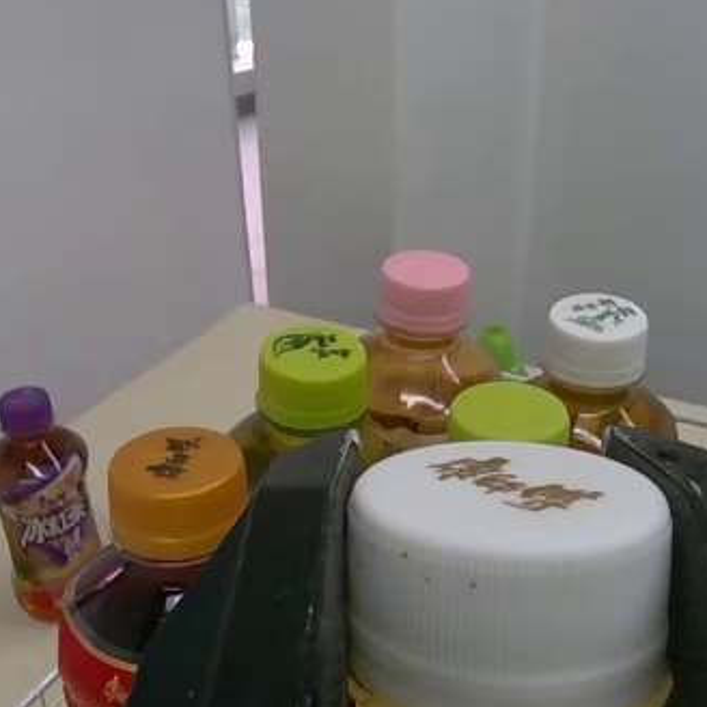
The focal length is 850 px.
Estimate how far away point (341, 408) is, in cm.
24.5
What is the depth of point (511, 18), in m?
0.975
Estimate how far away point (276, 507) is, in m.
0.076
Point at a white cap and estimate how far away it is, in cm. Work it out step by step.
Location: (509, 563)
Edge pixels: (350, 591), (667, 591)
Size in pixels = 667 - 350 = 317 px
Actual size ≈ 2.8 cm
Distance from the camera = focal length × actual size / size in pixels = 850 × 2.8 / 317 = 7.5 cm
